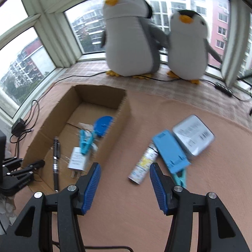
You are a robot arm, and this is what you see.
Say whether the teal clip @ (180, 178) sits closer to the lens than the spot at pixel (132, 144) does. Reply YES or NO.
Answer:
YES
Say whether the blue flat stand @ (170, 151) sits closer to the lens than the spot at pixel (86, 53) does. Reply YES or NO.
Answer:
YES
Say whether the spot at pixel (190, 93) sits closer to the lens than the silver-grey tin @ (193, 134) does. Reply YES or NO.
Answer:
NO
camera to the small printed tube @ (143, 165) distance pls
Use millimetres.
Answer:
Around 201 mm
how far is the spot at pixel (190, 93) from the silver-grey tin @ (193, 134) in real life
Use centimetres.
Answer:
Around 14.8 cm
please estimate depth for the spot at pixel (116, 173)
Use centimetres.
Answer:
Around 21.1 cm
